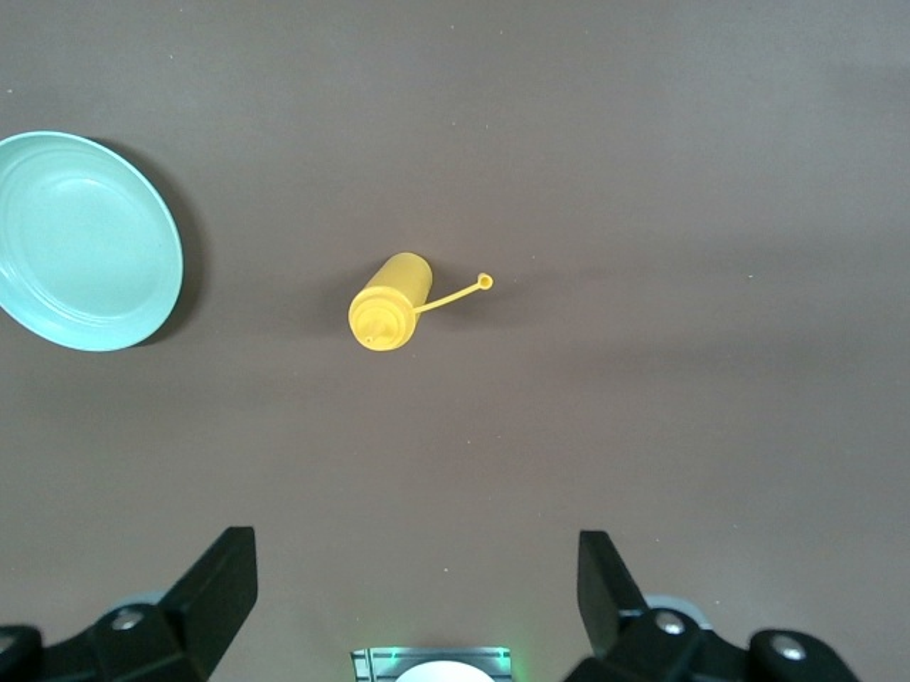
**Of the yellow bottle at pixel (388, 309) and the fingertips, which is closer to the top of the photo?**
The yellow bottle at pixel (388, 309).

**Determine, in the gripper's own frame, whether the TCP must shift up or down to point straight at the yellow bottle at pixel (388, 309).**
Up.

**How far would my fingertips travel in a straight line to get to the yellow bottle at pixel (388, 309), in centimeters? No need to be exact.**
Approx. 23 centimeters.

